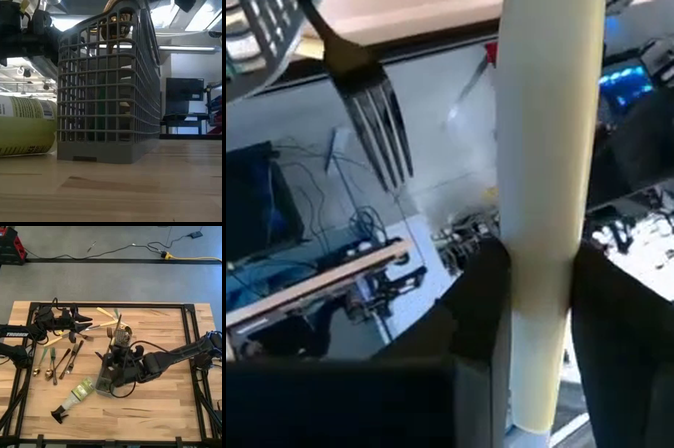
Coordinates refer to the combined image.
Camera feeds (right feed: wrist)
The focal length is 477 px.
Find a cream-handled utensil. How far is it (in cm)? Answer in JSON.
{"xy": [546, 142], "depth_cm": 9.0}
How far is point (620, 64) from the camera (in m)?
3.627
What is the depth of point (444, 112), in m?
3.036
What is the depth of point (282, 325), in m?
2.588
